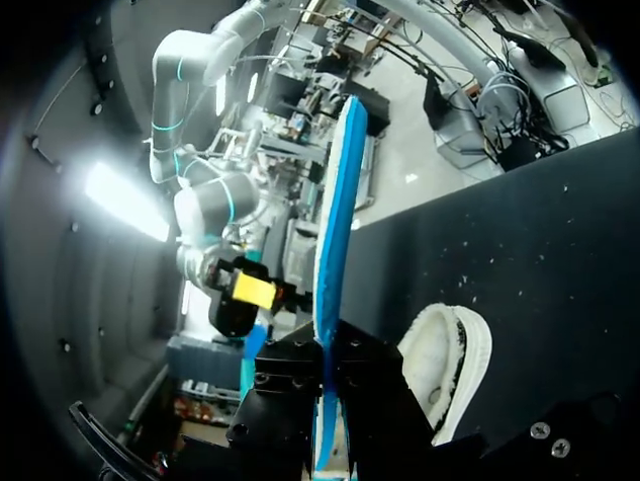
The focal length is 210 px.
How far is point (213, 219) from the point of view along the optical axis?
34.7 cm

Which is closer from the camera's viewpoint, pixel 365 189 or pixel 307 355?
pixel 307 355

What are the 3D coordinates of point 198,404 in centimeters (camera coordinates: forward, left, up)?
(246.5, 220.3, -283.9)

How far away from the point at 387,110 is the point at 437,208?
7.143ft

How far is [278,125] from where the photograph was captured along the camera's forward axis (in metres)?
2.287

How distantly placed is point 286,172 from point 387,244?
4.091 metres

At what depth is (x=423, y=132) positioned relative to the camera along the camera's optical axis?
1.349m

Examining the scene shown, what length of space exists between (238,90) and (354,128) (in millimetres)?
6152

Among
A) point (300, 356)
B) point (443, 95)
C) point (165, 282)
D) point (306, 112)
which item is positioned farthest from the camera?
point (165, 282)

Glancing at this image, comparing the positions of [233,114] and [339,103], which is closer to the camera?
[339,103]

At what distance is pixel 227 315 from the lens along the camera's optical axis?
0.827 ft

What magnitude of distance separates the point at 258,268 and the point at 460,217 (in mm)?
267

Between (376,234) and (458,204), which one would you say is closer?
(458,204)

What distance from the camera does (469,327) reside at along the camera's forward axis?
130 millimetres

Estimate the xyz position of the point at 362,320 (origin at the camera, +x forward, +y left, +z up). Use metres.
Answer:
(0.325, -0.068, -0.130)

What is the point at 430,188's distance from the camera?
1196mm

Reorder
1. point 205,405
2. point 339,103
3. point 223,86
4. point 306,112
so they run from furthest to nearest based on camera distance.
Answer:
point 223,86
point 205,405
point 306,112
point 339,103

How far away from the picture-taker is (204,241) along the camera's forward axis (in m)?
0.341

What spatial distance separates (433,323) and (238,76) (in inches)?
227.87

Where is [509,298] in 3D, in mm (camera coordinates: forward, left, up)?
(123, -160, -48)

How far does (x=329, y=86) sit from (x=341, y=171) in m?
4.573

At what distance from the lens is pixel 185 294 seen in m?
4.757

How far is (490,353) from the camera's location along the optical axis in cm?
12.1
